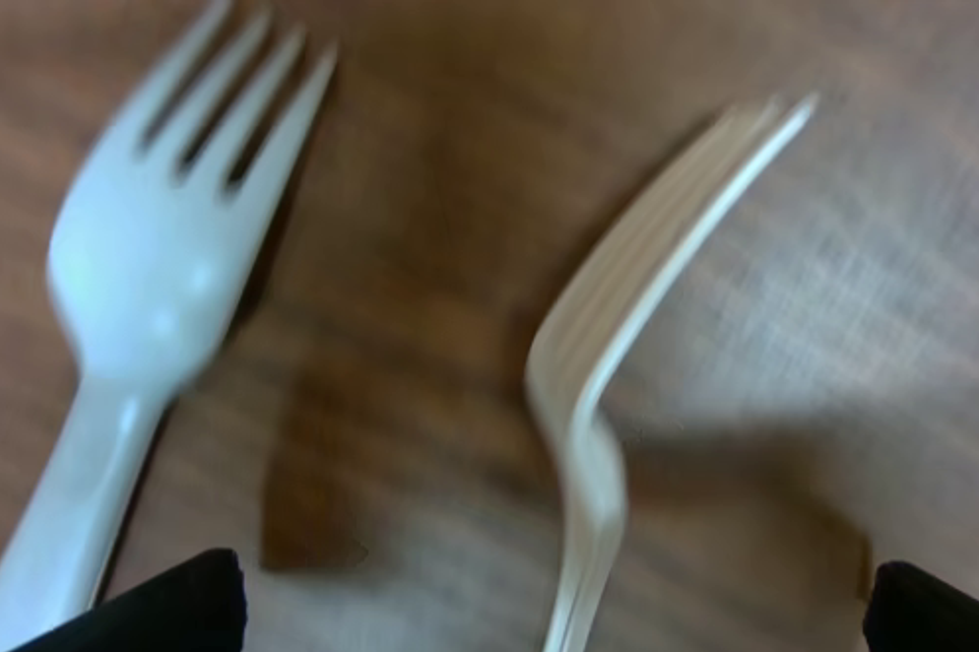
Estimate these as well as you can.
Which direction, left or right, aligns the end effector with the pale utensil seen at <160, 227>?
left
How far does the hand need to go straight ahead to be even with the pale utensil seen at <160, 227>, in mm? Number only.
15
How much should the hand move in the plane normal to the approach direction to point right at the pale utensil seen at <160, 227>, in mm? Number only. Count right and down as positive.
(-54, -50)
